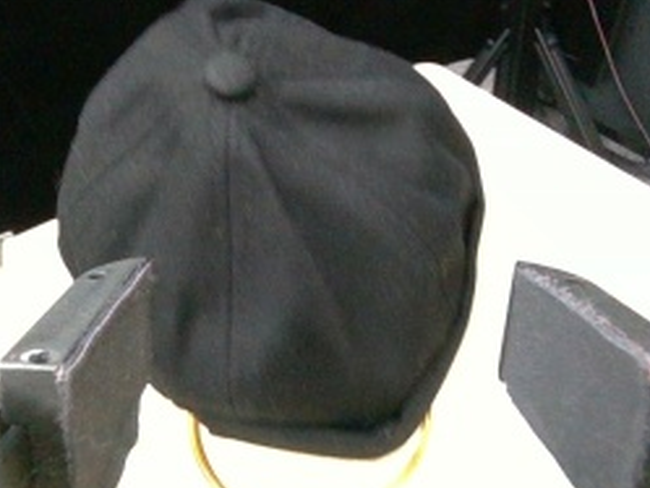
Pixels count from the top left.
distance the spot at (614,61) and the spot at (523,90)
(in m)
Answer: 0.205 m
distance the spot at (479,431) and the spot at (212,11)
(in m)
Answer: 0.284 m
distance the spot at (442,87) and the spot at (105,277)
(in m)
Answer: 0.580 m
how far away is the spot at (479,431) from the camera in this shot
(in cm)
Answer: 35.3 cm
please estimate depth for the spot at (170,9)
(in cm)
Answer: 106.0 cm
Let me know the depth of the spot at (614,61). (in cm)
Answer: 134.5 cm
